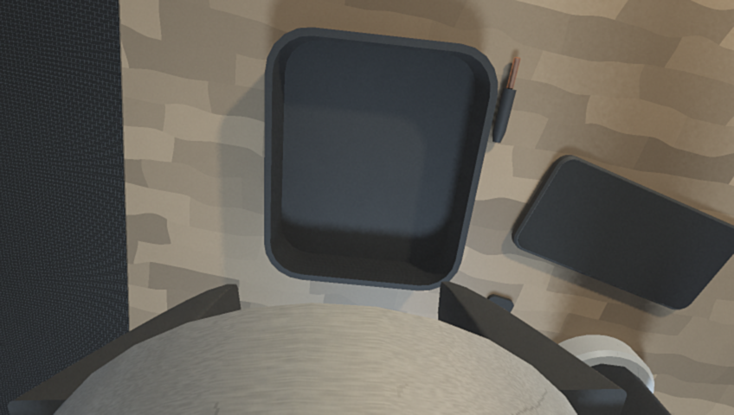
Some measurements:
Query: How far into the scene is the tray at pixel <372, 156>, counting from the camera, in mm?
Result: 241 mm from the camera.
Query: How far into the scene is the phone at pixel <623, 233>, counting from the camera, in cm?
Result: 25.2 cm.
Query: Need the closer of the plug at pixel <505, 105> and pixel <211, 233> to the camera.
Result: The plug at pixel <505, 105>, by the look of it.
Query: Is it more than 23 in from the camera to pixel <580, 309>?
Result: No.
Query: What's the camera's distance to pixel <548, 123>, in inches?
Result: I'd estimate 9.3 in.
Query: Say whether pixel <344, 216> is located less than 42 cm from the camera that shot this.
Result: Yes.
